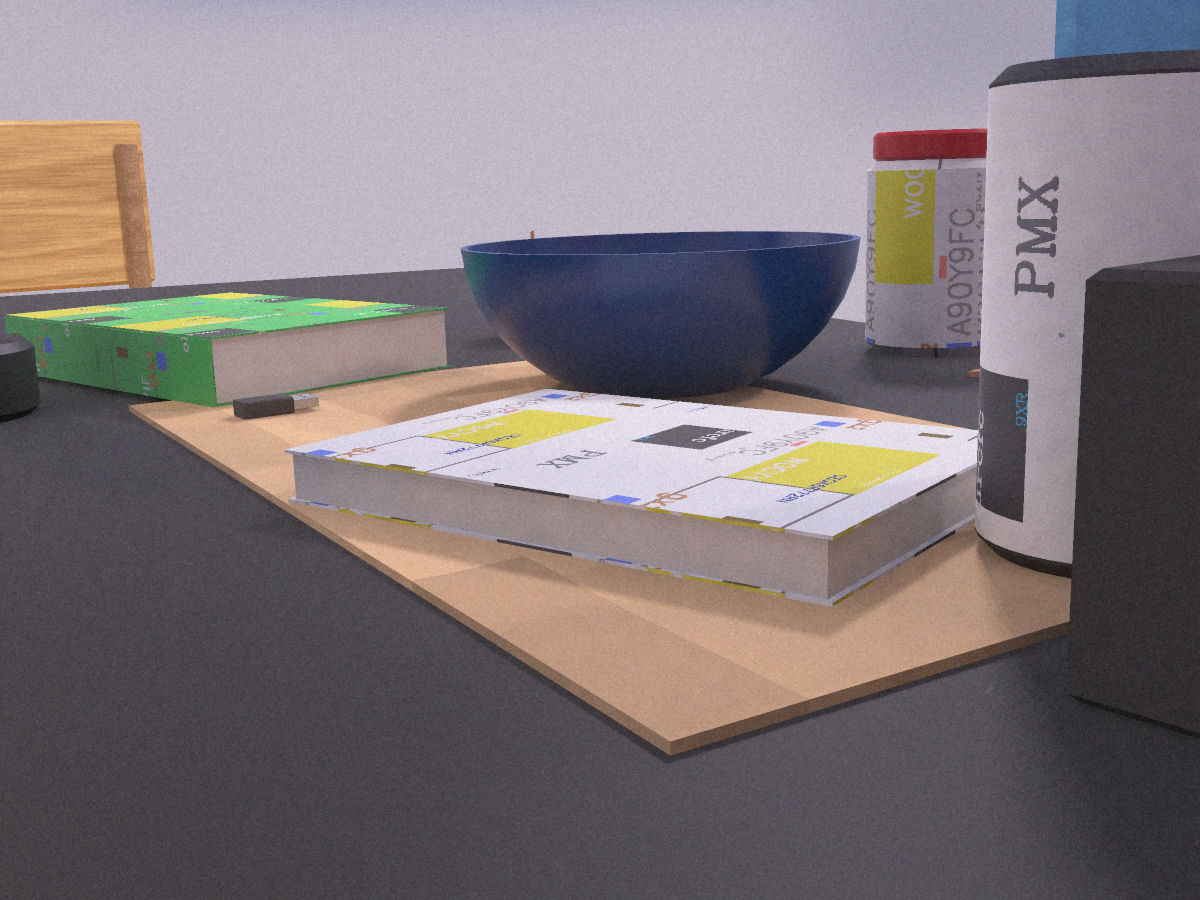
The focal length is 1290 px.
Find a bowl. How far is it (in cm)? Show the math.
Pixel: (661, 305)
Opposite edges: (487, 319), (834, 311)
Size in pixels = √((834 − 487)² + (319 − 311)²) = 347 px
Physical size ≈ 15.4 cm
Depth = focal length × physical size / size in pixels = 1290 × 15.4 / 347 = 57.3 cm
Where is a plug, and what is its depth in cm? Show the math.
Pixel: (272, 405)
Opposite edges: (234, 410), (318, 399)
Size in pixels = √((318 − 234)² + (410 − 399)²) = 85 px
Physical size ≈ 3.7 cm
Depth = focal length × physical size / size in pixels = 1290 × 3.7 / 85 = 56.2 cm
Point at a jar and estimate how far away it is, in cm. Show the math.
Pixel: (926, 242)
Opposite edges: (923, 357), (927, 130)
Size in pixels = √((927 − 923)² + (357 − 130)²) = 227 px
Physical size ≈ 11.8 cm
Depth = focal length × physical size / size in pixels = 1290 × 11.8 / 227 = 67.1 cm
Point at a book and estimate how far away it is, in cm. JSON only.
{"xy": [233, 345], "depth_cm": 59.8}
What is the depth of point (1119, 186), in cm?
28.6
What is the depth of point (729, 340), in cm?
54.0
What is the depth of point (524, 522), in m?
0.354
